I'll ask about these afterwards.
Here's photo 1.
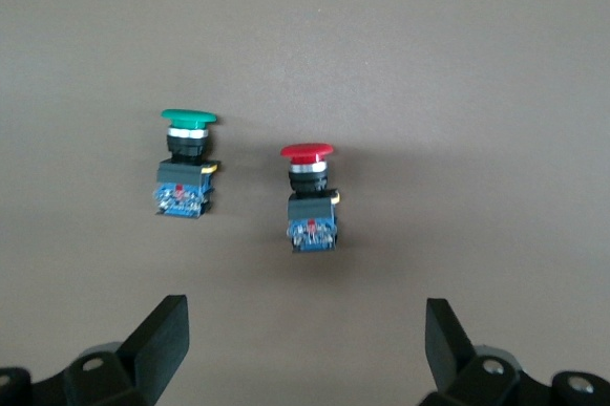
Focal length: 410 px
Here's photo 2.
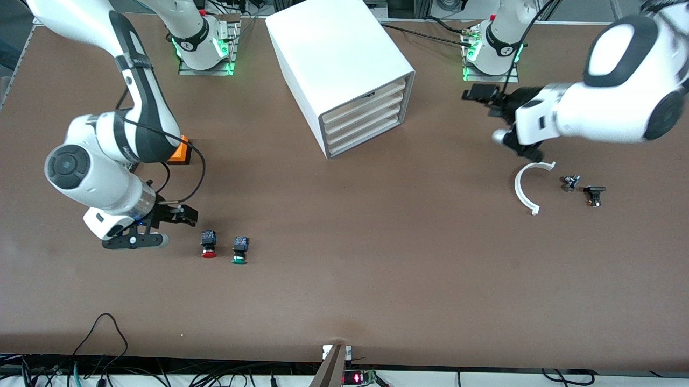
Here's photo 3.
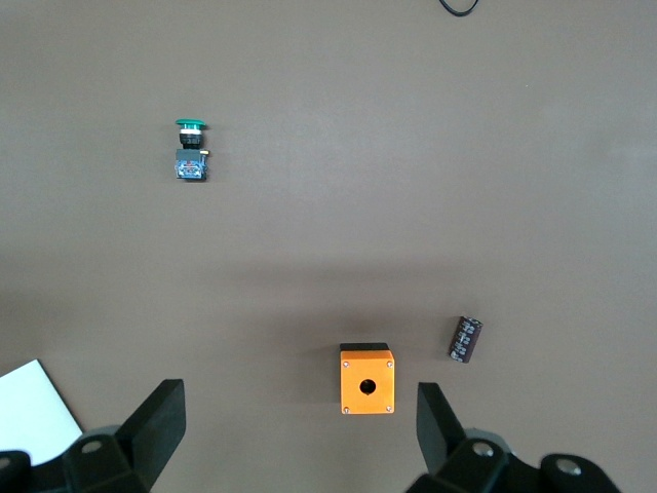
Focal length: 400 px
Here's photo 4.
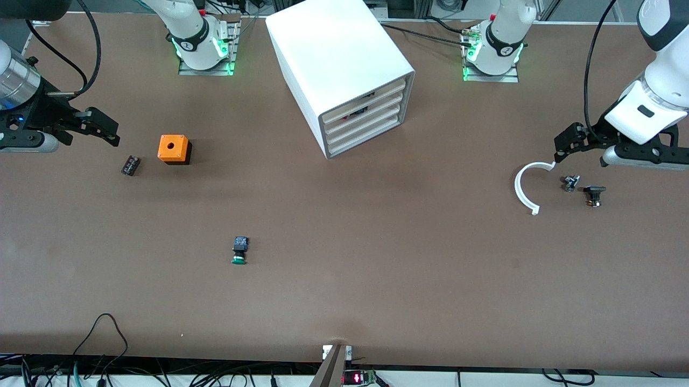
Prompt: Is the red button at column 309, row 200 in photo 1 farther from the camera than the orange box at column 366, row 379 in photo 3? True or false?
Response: False

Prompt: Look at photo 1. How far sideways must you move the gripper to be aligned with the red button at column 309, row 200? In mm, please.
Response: 9 mm to the left

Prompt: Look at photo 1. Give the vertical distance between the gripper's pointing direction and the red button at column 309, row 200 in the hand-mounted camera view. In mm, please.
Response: 15 mm up

